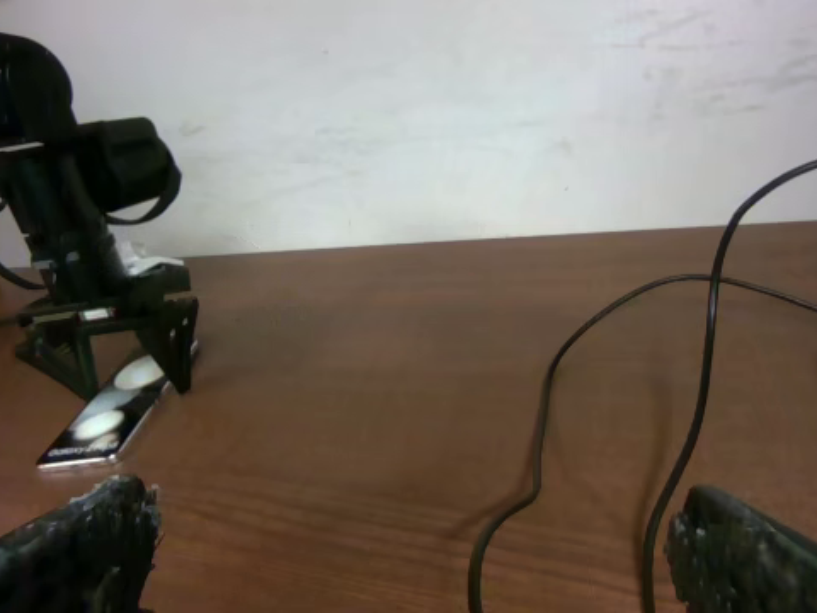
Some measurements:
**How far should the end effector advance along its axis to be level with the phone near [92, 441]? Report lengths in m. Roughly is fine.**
0.28 m forward.

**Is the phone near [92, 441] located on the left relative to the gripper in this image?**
yes

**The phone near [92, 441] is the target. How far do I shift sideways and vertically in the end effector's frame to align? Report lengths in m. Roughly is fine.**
0.26 m left, 0.21 m down.

